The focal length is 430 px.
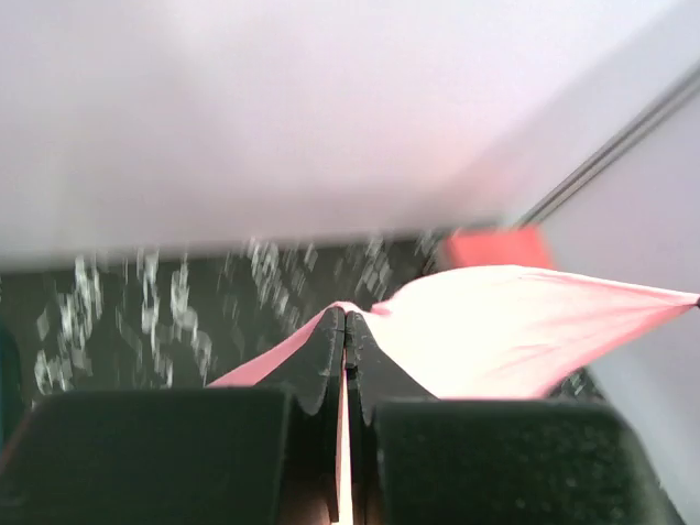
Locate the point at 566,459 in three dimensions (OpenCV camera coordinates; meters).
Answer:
(0.016, 0.015, 0.031)

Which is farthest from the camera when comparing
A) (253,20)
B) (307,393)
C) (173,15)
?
(253,20)

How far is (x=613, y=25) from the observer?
1.761 ft

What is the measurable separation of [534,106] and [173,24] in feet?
1.65

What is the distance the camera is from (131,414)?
34mm

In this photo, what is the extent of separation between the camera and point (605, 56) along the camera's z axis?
585 mm

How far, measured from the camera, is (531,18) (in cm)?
47.6

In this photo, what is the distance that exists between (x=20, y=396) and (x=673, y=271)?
99.2 centimetres

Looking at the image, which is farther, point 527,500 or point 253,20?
point 253,20

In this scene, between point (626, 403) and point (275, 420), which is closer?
point (275, 420)

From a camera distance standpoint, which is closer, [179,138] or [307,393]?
[307,393]

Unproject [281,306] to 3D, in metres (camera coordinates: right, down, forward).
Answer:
(-0.102, 0.066, 0.640)

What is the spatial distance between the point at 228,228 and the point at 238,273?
7.2 cm

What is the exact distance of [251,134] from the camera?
0.47 metres

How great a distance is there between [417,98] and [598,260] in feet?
1.92

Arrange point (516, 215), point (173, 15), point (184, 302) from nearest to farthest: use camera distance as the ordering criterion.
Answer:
point (173, 15)
point (184, 302)
point (516, 215)

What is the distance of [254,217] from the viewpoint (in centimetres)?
61.1

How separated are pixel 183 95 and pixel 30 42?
116mm

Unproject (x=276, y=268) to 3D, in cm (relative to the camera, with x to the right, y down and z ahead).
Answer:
(-11.5, 0.9, 67.6)

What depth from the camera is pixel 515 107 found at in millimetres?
613

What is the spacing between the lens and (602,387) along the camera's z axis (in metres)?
0.84

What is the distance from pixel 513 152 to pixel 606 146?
24.3 cm

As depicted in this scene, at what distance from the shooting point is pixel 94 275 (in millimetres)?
549
